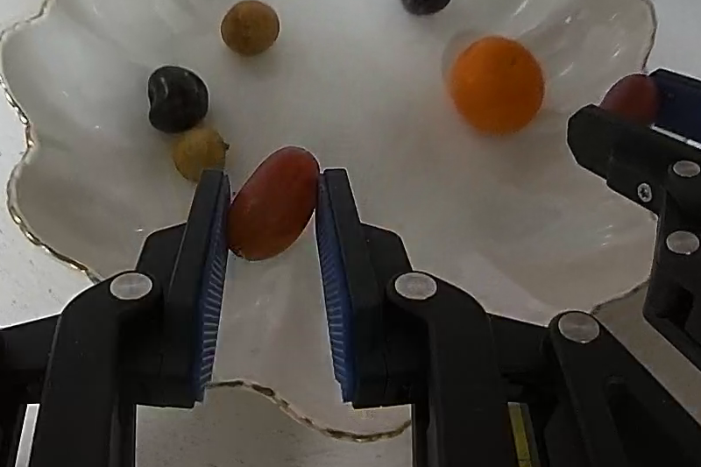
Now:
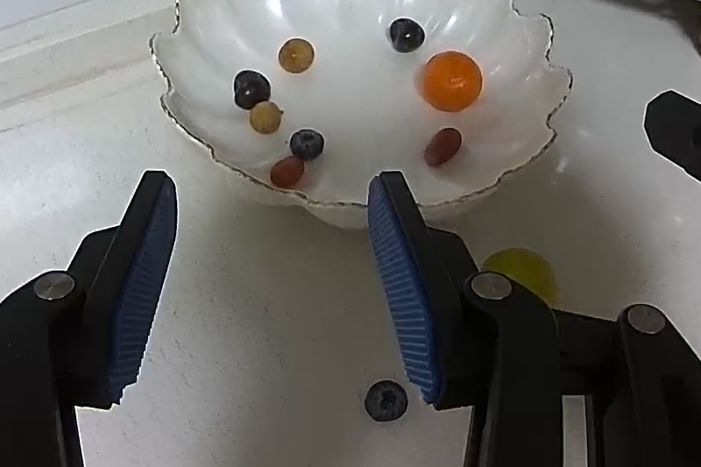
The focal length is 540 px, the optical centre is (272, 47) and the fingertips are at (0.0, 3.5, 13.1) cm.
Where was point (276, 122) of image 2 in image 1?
[217, 158]
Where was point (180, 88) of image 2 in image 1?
[47, 119]
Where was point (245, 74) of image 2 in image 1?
[166, 72]
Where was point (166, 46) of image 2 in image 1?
[20, 50]
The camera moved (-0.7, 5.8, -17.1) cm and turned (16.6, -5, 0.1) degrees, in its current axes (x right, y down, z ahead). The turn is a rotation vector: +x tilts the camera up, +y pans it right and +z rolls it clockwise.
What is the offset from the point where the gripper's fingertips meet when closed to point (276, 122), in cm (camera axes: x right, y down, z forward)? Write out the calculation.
Match in image 1: (217, 158)
Lens distortion: small
Corrected for the turn = (217, 158) rotated by (-16.6, 5, -0.1) degrees = (262, 336)
Parallax in y = 336 - 122 = 214 px
Pixels from centre = 336 - 47 = 289 px
Depth = (focal length × move down - pixels from centre × move ahead) / parallax = (540 × 5.8 - 289 × (-17.1)) / 214 = (3132 - (-4941.9)) / 214 = 8073.9 / 214 = 37.7 cm
Right of the camera = (x - centre x) × depth / focal length = (276 - 272) × 37.7 / 540 = 0.3 cm
Down from the camera = (y - centre y) × depth / focal length = (122 - 47) × 37.7 / 540 = 5.2 cm
Offset = (right, down, depth) - fingertips = (0.3, 5.2, 37.7) - (0.0, 3.5, 13.1) = (0.3, 1.7, 24.6) cm
Is that point where the fingertips would close? no
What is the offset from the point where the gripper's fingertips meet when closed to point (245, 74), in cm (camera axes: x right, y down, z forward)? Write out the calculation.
Match in image 1: (166, 72)
Lens distortion: small
Corrected for the turn = (166, 72) rotated by (-16.6, 5, -0.1) degrees = (210, 234)
Parallax in y = 234 - 74 = 160 px
Pixels from centre = 234 - 47 = 187 px
Depth = (focal length × move down - pixels from centre × move ahead) / parallax = (540 × 5.8 - 187 × (-17.1)) / 160 = (3132 - (-3197.7)) / 160 = 6329.7 / 160 = 39.6 cm
Right of the camera = (x - centre x) × depth / focal length = (245 - 272) × 39.6 / 540 = -2.0 cm
Down from the camera = (y - centre y) × depth / focal length = (74 - 47) × 39.6 / 540 = 2.0 cm
Offset = (right, down, depth) - fingertips = (-2.0, 2.0, 39.6) - (0.0, 3.5, 13.1) = (-2.0, -1.5, 26.5) cm
Is that point where the fingertips would close? no
